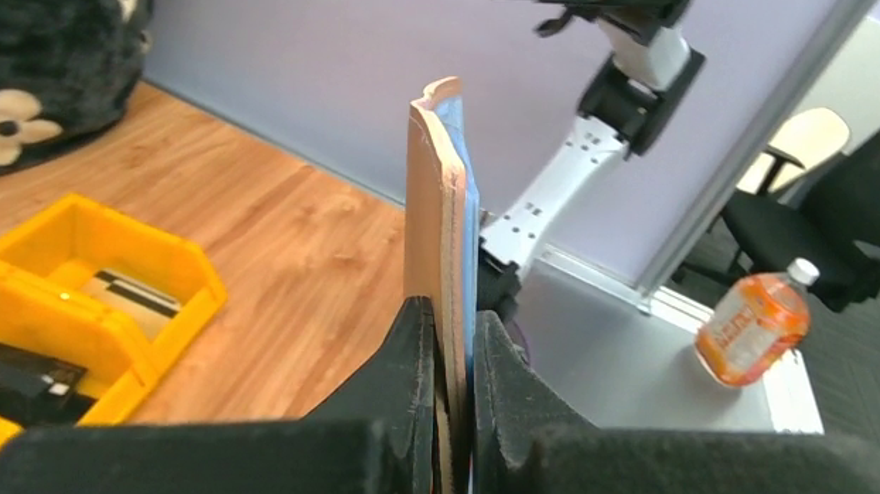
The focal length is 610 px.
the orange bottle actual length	0.201 meters
